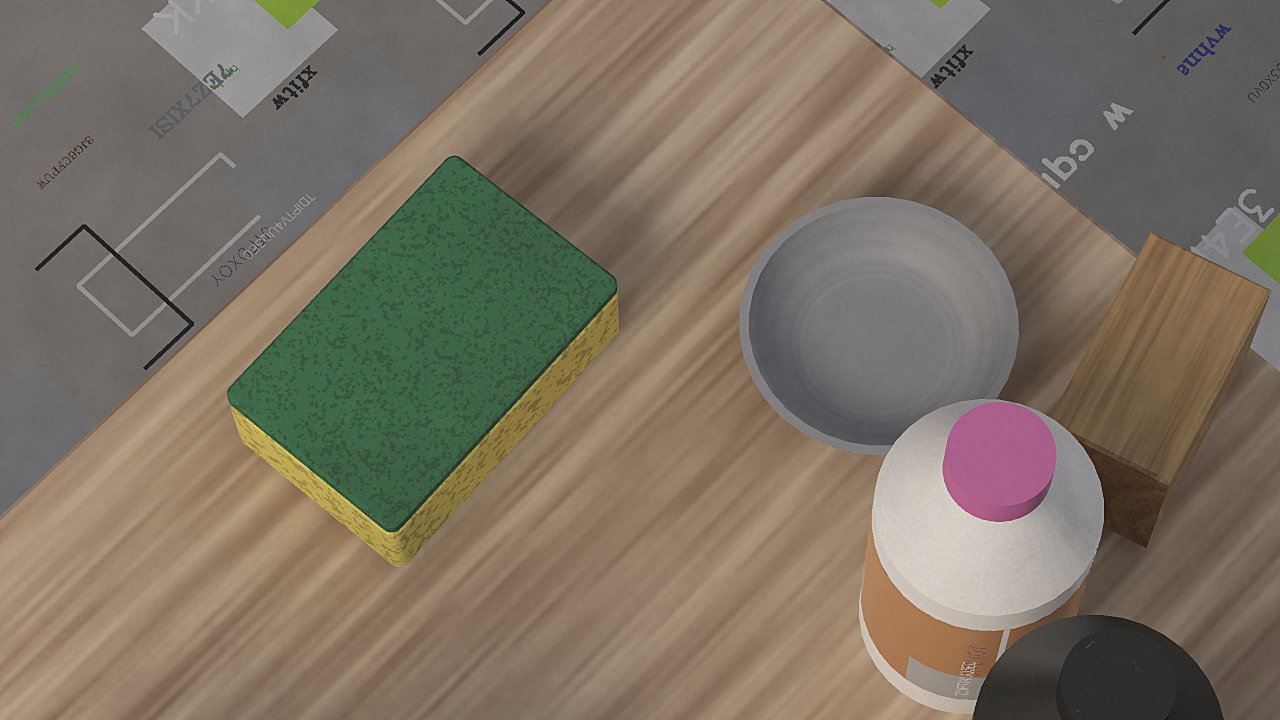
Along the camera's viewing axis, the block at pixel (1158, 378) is 1087 millimeters out.
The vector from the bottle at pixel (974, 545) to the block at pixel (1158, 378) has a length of 110 millimeters.
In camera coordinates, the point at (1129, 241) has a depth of 2017 millimeters.
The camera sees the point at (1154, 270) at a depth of 1100 millimeters.
